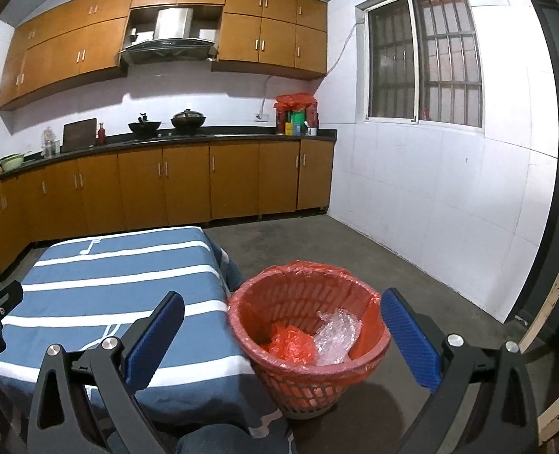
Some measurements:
Camera-to-spot at pixel column 272, row 344 range?
[A] 0.15 m
[B] 0.42 m
[C] 0.71 m
[D] 0.25 m
Answer: B
Camera-to-spot at pixel column 96, row 243 range?
[A] 1.45 m
[B] 0.55 m
[C] 0.89 m
[D] 0.34 m
Answer: B
Camera-to-spot at pixel column 283, row 160 range?
[A] 0.45 m
[B] 0.95 m
[C] 2.00 m
[D] 0.21 m
Answer: C
Camera-to-spot at pixel column 218, row 339 range?
[A] 0.31 m
[B] 0.67 m
Answer: A
Camera-to-spot at pixel column 262, row 25 range?
[A] 2.51 m
[B] 1.60 m
Answer: B
Camera-to-spot at pixel column 97, row 217 range?
[A] 0.55 m
[B] 0.91 m
[C] 1.51 m
Answer: C
How far is the spot at pixel column 96, row 243 away from the spot at pixel column 272, row 344?
[A] 0.58 m
[B] 0.84 m
Answer: A
how about the spot at pixel column 197, row 55, is it farther than 1 m from the camera
[A] No
[B] Yes
Answer: B
